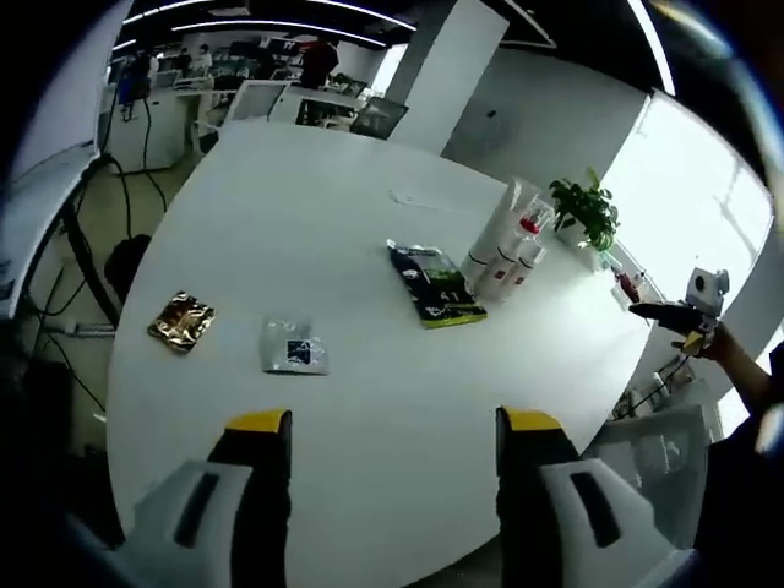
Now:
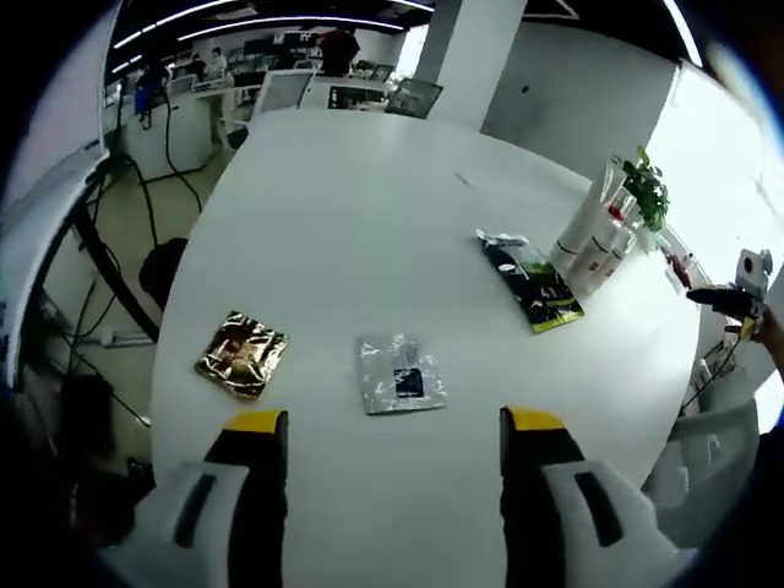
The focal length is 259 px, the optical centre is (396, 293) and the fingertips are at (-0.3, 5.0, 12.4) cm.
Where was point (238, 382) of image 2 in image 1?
[177, 340]
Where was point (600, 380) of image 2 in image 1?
[498, 376]
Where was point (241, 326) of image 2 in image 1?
[185, 301]
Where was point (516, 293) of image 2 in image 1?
[413, 294]
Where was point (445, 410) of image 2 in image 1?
[325, 377]
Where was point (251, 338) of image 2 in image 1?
[191, 310]
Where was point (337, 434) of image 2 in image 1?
[241, 384]
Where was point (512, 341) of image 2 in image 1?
[401, 333]
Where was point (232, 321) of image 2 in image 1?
[179, 298]
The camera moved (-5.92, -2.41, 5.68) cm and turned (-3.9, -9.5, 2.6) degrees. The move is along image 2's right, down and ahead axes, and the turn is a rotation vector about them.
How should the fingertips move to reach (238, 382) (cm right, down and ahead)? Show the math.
Match in image 1: (177, 340)
Lens distortion: large, but it mostly cancels out here
Corrected for the turn = (177, 340) rotated by (3.9, 9.5, -2.6) degrees = (245, 326)
Parallax in y = 326 - 382 = -56 px
Pixels from centre = 326 - 293 = 33 px
Depth = (focal length × move down - pixels from centre × move ahead) / parallax = (259 × (-2.41) - 33 × 5.68) / (-56) = (-624.19 - 187.44) / (-56) = -811.63 / (-56) = 14.5 cm
Right of the camera ≈ -10.8 cm
Down from the camera ≈ 6.1 cm
Offset = (right, down, depth) - fingertips = (-10.8, 6.1, 14.5) - (-0.3, 5.0, 12.4) = (-10.5, 1.1, 2.1) cm
Would closing now pinch that exact spot? no
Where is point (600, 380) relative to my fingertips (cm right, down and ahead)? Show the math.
Match in image 1: (498, 376)
Lens distortion: too large to triangulate
Depth ≈ 22.1 cm
Right of the camera ≈ 24.1 cm
Down from the camera ≈ 10.2 cm
Offset = (right, down, depth) - fingertips = (24.1, 10.2, 22.1) - (-0.3, 5.0, 12.4) = (24.4, 5.2, 9.7) cm
Would closing now pinch that exact spot? no
